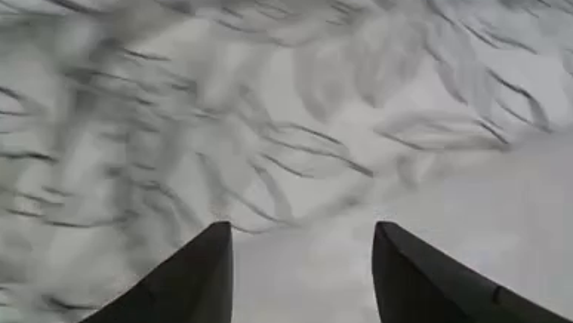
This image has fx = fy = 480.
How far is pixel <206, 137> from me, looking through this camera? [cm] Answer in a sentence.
The camera sees pixel <206, 137> at a depth of 23.8 centimetres.

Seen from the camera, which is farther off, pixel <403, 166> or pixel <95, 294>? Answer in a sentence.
Of the two, pixel <403, 166> and pixel <95, 294>, the farther is pixel <403, 166>.

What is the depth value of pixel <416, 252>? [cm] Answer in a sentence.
Along the camera's viewing axis, pixel <416, 252> is 8.9 centimetres out.

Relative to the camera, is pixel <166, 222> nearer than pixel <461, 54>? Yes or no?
Yes.

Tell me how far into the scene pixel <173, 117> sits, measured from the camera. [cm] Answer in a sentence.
The depth of pixel <173, 117> is 23.6 centimetres.

